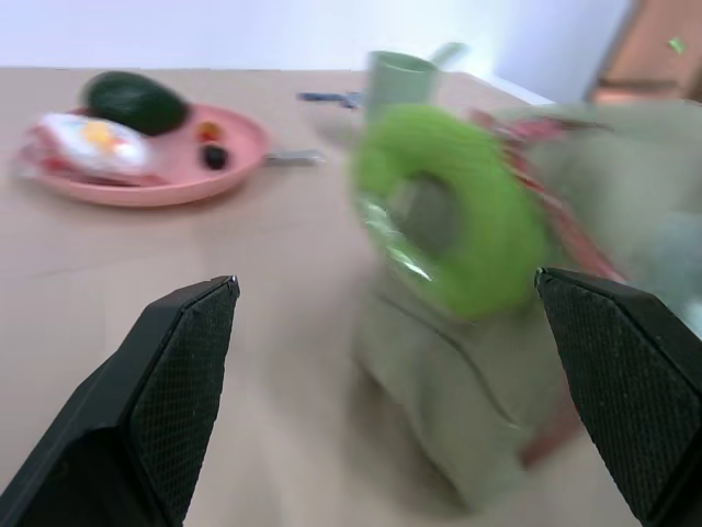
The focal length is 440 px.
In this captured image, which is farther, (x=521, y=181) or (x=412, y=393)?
(x=412, y=393)

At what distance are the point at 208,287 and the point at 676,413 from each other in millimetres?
84

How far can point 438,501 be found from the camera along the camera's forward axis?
19.4 centimetres

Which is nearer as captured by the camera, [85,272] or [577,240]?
[577,240]

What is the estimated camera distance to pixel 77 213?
31.5cm

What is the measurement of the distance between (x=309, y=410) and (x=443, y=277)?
4.42 inches

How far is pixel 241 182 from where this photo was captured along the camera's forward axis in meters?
0.397

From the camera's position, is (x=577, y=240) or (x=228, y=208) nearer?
(x=577, y=240)

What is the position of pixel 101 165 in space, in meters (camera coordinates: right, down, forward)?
(-0.180, -0.072, 0.310)

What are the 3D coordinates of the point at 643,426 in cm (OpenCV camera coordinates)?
(4.5, 2.5, 6.6)

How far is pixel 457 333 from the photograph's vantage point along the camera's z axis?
170 millimetres

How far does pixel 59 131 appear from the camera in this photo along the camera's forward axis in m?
0.301

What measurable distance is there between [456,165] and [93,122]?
29.2 centimetres

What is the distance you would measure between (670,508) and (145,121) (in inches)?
16.90

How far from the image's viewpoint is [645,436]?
0.215ft

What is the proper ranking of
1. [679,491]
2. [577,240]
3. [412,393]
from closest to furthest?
[679,491] → [577,240] → [412,393]

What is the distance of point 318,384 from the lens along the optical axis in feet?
0.761

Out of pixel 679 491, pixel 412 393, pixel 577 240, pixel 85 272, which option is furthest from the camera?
pixel 85 272

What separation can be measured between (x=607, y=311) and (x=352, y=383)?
0.579ft

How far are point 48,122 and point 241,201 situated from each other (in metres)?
0.146

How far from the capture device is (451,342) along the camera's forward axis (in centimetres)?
17.3

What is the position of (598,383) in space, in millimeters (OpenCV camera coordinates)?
(45, 22, 78)

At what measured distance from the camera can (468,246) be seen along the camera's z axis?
14.2 centimetres
